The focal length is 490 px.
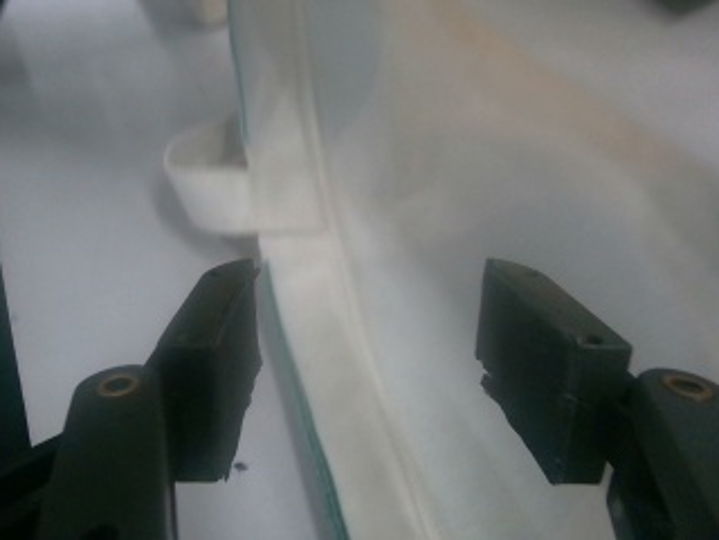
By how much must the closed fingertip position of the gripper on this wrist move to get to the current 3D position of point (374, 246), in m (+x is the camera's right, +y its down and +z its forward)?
(0.005, -0.016, 0.085)

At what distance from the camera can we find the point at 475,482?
0.153 meters

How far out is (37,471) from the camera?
62mm

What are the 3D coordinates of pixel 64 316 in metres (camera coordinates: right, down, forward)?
(-0.114, 0.018, 0.179)

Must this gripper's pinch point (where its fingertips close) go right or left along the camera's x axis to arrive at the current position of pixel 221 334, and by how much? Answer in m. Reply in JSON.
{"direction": "left", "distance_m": 0.022}

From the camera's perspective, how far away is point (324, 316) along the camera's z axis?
0.592ft

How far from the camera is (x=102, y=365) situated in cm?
17.0

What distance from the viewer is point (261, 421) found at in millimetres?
162

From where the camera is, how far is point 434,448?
0.158 metres

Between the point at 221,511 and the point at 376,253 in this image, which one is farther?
the point at 376,253

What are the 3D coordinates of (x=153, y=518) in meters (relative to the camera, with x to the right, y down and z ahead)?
(-0.021, 0.025, 0.048)

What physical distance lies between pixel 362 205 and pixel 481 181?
54 mm

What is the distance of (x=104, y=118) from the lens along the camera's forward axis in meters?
0.235

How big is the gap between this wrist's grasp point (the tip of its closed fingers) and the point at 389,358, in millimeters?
66

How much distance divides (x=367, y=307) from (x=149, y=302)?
0.276ft

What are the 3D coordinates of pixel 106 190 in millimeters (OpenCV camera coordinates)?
(-114, -36, 212)

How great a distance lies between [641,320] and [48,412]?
0.215m

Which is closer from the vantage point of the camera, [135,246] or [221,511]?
[221,511]

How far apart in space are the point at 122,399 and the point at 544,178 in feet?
0.651

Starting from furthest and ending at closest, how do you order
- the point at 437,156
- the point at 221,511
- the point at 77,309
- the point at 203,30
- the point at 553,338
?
the point at 203,30
the point at 437,156
the point at 77,309
the point at 221,511
the point at 553,338

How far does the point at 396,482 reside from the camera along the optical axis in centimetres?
15.3

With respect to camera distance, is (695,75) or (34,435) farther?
(695,75)

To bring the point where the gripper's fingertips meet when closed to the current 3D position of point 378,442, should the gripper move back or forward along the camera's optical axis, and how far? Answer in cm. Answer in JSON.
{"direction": "forward", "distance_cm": 4.6}

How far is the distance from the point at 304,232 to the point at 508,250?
0.082 m

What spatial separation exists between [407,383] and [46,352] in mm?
132

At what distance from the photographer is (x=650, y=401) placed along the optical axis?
0.067 meters

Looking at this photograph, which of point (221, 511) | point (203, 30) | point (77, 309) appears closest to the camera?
point (221, 511)
